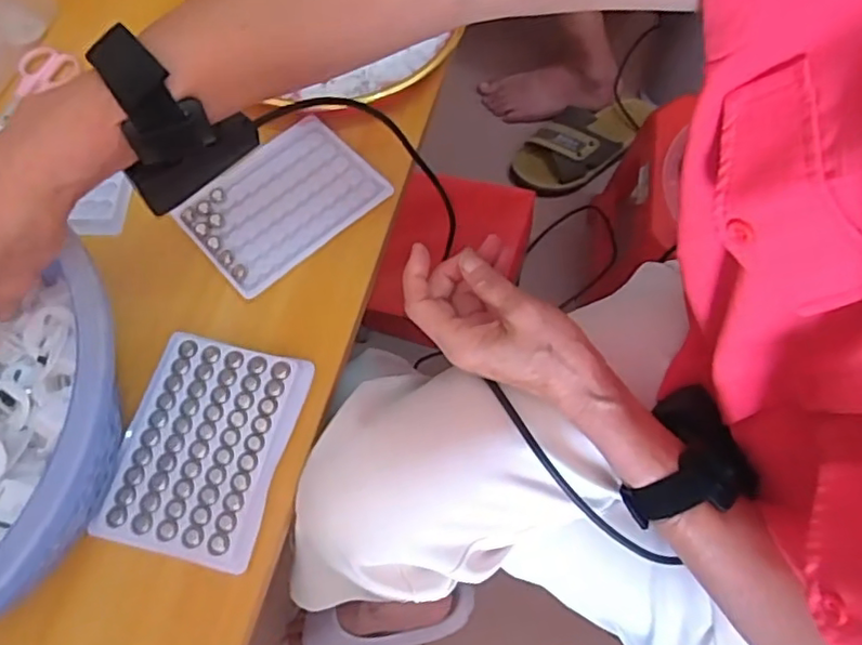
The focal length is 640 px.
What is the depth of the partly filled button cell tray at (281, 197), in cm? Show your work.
Edge pixels: (209, 258), (354, 150)
True size: about 12.9 cm
Size in pixels = sqrt((354 - 209)^2 + (258 - 150)^2) = 181 px
Depth = focal length * true size / size in pixels = 640 * 12.9 / 181 = 45.6 cm
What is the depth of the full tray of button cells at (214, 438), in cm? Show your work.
Edge pixels: (238, 347), (165, 554)
True size: about 13.2 cm
Size in pixels = sqrt((238 - 165)^2 + (554 - 347)^2) = 219 px
Depth = focal length * true size / size in pixels = 640 * 13.2 / 219 = 38.6 cm
